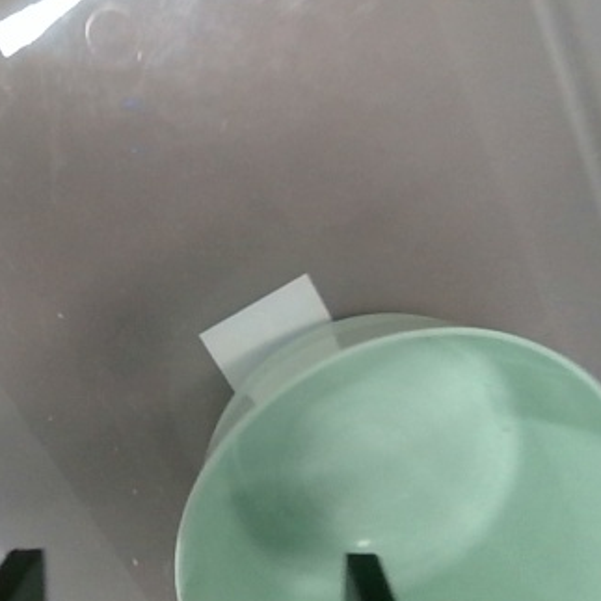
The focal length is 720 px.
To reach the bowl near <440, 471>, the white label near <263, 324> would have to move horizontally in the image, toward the right.
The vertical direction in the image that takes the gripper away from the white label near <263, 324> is down.
